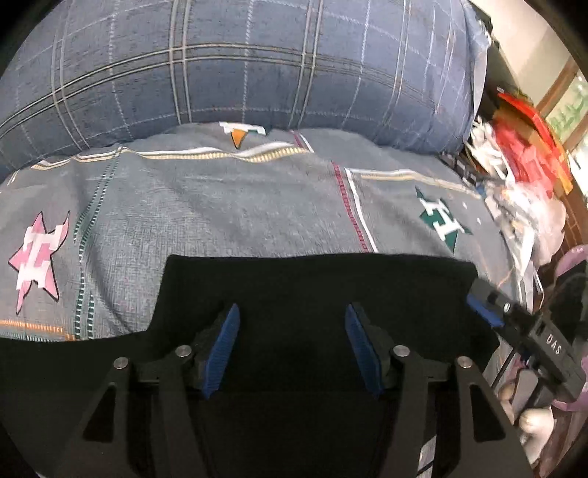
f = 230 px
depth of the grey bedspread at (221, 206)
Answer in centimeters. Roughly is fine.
Approx. 17 centimeters.

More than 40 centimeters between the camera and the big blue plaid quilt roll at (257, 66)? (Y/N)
N.

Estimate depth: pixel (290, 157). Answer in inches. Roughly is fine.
Approx. 8 inches.

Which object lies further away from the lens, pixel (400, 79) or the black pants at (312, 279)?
Pixel (400, 79).

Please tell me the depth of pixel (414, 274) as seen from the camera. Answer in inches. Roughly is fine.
Approx. 6 inches.

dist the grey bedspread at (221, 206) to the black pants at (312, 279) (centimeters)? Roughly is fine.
Approx. 9 centimeters.

